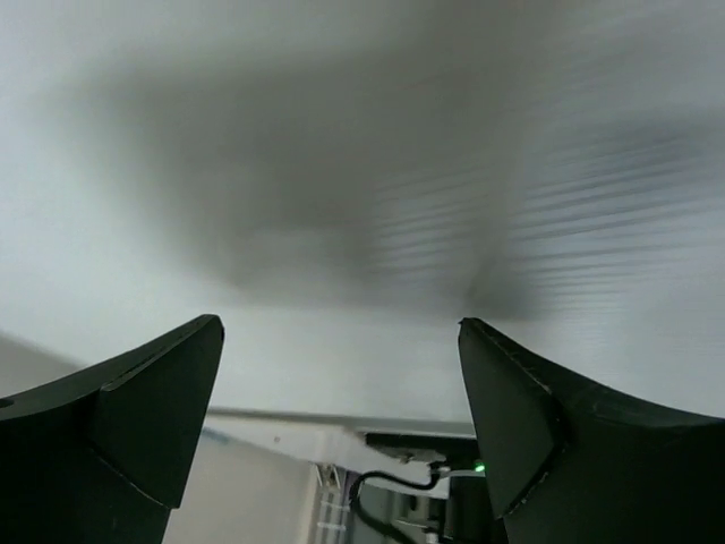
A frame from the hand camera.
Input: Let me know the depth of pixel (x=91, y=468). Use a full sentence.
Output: The depth of pixel (x=91, y=468) is 3.1 in.
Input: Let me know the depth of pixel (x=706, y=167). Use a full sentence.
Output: The depth of pixel (x=706, y=167) is 3.1 in.
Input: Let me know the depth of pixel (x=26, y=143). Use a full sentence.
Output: The depth of pixel (x=26, y=143) is 4.2 in.
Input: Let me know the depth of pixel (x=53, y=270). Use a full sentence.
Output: The depth of pixel (x=53, y=270) is 6.8 in.
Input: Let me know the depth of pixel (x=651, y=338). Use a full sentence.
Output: The depth of pixel (x=651, y=338) is 5.7 in.
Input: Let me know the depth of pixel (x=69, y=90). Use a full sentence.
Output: The depth of pixel (x=69, y=90) is 3.5 in.
